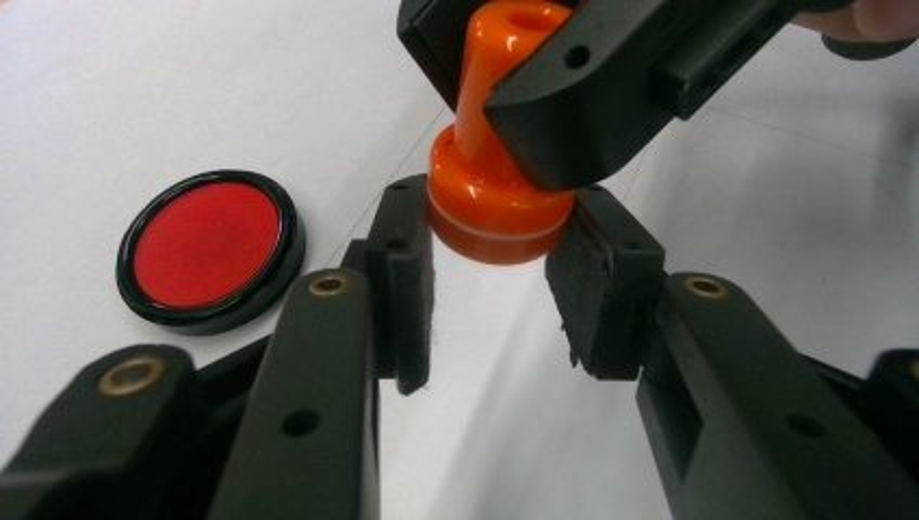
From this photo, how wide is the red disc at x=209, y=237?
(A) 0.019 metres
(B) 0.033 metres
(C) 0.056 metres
C
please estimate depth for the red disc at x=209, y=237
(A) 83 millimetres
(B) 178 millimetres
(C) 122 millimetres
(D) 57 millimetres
B
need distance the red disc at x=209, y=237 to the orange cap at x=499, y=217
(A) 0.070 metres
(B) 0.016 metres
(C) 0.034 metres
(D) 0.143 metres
D
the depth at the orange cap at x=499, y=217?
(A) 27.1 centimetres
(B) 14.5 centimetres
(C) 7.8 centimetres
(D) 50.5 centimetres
C
